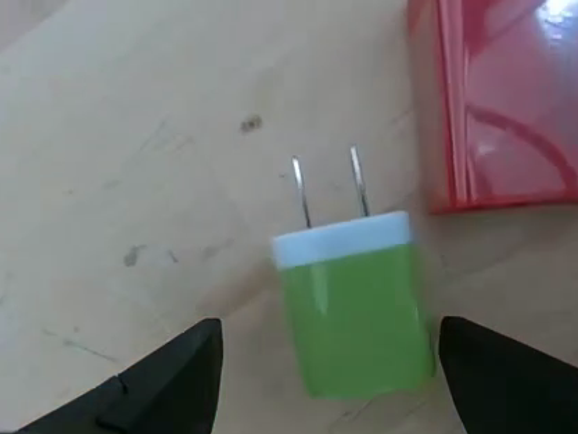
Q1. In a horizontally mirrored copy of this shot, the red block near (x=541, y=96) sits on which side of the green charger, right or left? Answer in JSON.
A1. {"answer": "left"}

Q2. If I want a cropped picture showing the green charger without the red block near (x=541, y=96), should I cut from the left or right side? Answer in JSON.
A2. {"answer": "right"}

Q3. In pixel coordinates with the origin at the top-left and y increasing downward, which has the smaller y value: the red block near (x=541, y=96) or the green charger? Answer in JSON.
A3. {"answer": "the red block"}

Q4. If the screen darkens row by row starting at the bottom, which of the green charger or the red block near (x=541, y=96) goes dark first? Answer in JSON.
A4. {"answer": "the green charger"}

